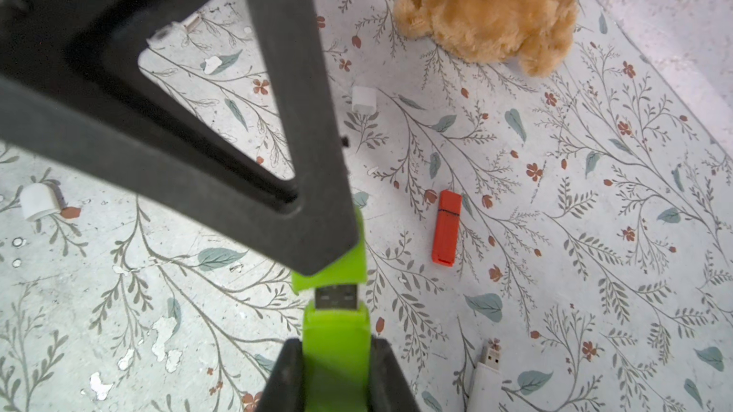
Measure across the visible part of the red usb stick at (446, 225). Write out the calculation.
True size ≈ 5.5 cm
Edge pixels: (442, 265), (451, 192)
Apparent size = sqrt((451 - 442)^2 + (265 - 192)^2) = 74 px
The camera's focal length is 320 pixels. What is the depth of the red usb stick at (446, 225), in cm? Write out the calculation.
Distance = focal length * true size / apparent size = 320 * 5.5 / 74 = 23.8 cm
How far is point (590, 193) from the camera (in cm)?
30.5
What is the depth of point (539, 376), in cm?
24.8
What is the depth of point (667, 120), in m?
0.36
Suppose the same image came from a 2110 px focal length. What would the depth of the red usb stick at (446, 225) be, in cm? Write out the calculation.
Distance = focal length * true size / apparent size = 2110 * 5.5 / 74 = 156.8 cm
